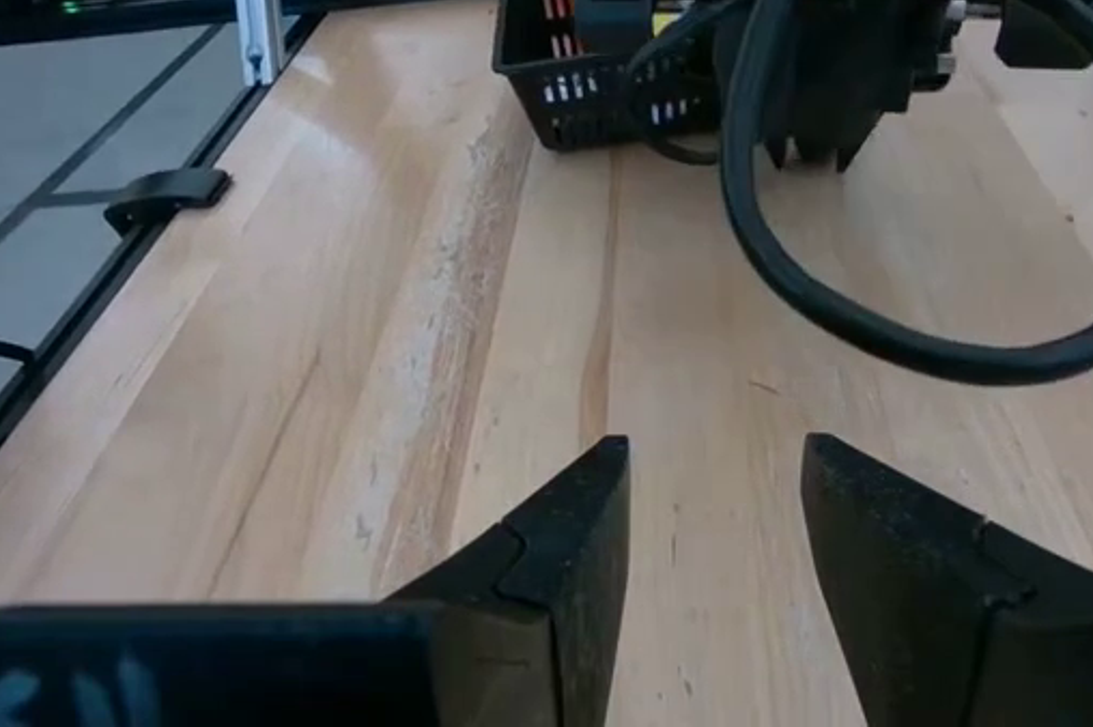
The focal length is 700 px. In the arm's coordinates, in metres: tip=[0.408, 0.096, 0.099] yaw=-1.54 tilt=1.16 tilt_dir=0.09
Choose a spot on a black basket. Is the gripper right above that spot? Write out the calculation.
Black basket: pixel (564, 80)
Where the gripper would land: (736, 695)
Offset right in the picture ≈ -0.054 m
Offset up in the picture ≈ 0.243 m
Picture right, in the arm's axes = (cos(yaw), sin(yaw)) = (cos(-1.54), sin(-1.54)) = (0.031, -1.000)
Picture up, in the arm's axes = (-sin(yaw), cos(yaw)) = (1.000, 0.031)
Move = offset right · picture right + offset up · picture up = -0.054 · (0.031, -1.000) + 0.243 · (1.000, 0.031) = (0.241, 0.062) m
New position = tip + move = (0.408, 0.096) + (0.241, 0.062) = (0.649, 0.158) m
Length of the move = √(0.241² + 0.062²) = 0.249 m
Lined up (within 0.02 m)? 0.249 ≥ 0.02, so no
